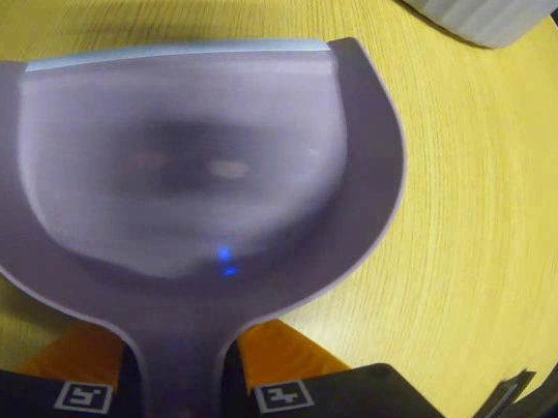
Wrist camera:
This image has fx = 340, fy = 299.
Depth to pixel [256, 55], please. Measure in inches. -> about 6.1 in
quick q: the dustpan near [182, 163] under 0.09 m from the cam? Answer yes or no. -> no
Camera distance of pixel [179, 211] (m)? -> about 0.150 m
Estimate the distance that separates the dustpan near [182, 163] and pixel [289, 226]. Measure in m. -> about 0.062 m
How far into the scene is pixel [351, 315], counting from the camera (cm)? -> about 17.8 cm
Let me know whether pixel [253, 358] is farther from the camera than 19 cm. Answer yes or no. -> no
